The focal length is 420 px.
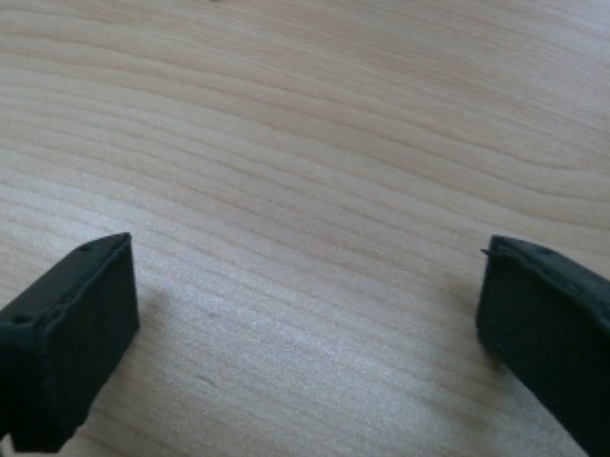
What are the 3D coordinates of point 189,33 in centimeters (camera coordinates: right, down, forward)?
(-4.2, -7.1, 14.7)

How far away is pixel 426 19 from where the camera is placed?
15.7 centimetres

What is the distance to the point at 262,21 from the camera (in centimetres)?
15.2

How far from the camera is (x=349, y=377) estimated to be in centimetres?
9.8

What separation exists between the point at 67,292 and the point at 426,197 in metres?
0.095

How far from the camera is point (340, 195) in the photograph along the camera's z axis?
0.120m

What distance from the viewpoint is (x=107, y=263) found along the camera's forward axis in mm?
73

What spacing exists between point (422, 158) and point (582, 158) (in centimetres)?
4.9

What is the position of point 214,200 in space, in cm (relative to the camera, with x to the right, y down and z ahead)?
(-2.6, -0.8, 11.6)

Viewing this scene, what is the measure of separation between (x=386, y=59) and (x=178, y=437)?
5.18 inches

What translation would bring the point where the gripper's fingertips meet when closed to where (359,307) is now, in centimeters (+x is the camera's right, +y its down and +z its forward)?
(1.4, 1.3, -0.7)

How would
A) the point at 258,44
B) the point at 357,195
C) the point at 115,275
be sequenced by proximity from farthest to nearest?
the point at 258,44
the point at 357,195
the point at 115,275

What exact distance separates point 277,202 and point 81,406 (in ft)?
0.231

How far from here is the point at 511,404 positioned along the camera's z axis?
9.9 centimetres

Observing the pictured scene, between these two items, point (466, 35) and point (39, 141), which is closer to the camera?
point (39, 141)

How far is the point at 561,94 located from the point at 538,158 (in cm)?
3.0

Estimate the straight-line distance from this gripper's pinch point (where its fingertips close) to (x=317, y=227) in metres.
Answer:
0.008

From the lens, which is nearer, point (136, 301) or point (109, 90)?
point (136, 301)

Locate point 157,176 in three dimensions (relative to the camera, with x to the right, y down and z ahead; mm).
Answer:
(-43, -15, 119)

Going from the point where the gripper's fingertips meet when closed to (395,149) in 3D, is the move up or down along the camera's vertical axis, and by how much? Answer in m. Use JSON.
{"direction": "up", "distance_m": 0.030}

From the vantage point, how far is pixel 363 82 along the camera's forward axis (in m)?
0.140

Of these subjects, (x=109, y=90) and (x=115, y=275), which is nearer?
(x=115, y=275)

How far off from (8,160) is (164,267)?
0.062 meters

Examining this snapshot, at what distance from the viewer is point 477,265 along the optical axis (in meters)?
0.113

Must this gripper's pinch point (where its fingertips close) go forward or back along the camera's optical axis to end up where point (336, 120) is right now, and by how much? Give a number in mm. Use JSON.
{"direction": "forward", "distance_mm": 19}

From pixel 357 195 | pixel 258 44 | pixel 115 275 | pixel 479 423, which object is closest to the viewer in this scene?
pixel 115 275

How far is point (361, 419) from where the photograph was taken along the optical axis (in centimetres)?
9.4
